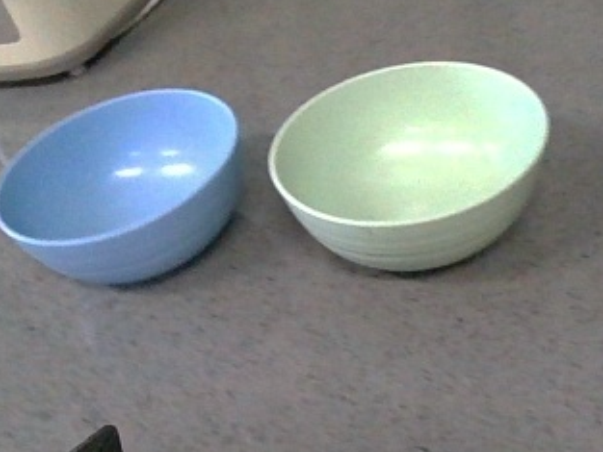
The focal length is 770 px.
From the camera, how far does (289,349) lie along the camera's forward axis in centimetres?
34.9

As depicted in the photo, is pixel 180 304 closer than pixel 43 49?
Yes

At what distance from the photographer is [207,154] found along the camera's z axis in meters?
0.437

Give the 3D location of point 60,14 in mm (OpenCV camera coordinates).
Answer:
(-178, -157, 595)

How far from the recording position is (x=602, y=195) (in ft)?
1.241

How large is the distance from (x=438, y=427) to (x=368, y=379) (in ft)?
0.131

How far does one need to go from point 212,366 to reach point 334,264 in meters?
0.080

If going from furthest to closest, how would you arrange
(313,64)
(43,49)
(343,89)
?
(43,49) > (313,64) > (343,89)

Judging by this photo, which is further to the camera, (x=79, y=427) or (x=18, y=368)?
(x=18, y=368)

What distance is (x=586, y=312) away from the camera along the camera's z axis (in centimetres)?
32.3

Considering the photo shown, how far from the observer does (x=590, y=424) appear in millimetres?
281

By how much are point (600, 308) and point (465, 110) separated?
13.2cm

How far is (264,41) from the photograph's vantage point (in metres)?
0.608

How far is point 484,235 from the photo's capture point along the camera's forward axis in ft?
1.091

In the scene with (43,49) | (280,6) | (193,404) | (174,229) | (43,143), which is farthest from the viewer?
(280,6)

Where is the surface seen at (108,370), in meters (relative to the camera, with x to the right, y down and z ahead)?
(-0.090, 0.069, 0.366)

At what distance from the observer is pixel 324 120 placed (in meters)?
0.403

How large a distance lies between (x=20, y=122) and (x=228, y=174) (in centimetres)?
27.5

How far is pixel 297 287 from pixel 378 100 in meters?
0.111

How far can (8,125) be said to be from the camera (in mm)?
593

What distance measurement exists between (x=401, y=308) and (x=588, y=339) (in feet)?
0.277

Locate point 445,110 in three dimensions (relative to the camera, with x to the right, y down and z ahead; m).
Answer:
(0.077, -0.061, 0.408)

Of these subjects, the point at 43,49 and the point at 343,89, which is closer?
the point at 343,89
